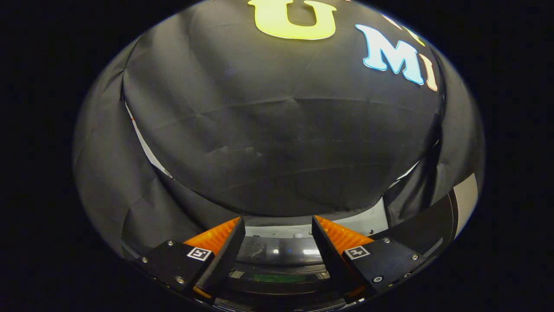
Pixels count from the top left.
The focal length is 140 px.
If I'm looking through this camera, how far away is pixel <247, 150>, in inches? 20.5 in
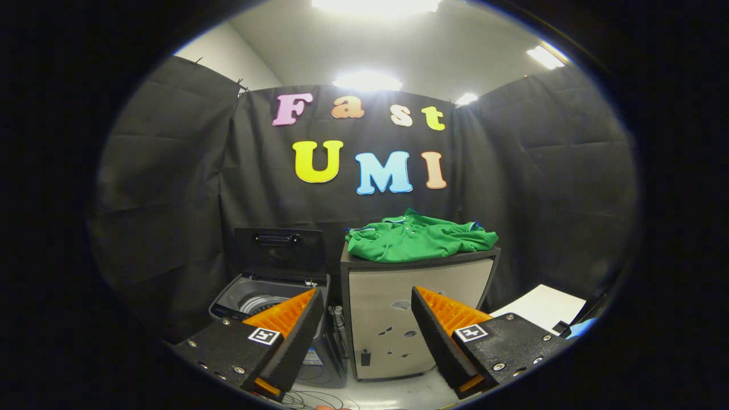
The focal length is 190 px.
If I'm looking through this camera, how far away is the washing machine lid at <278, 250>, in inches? 24.1 in
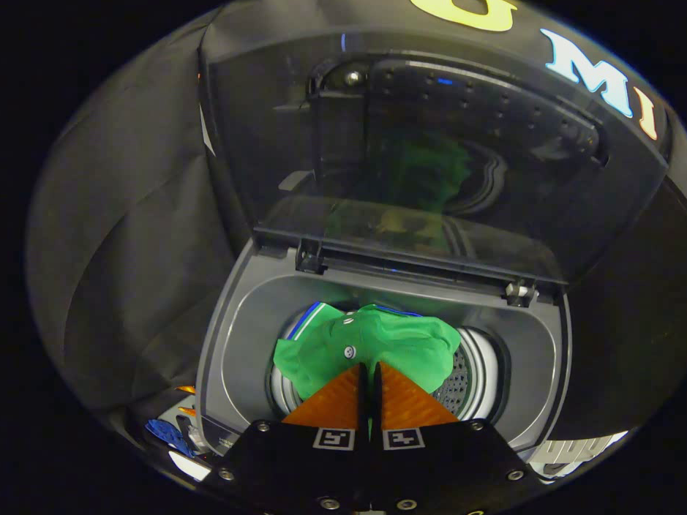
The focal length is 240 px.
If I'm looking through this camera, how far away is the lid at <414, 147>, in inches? 5.1 in
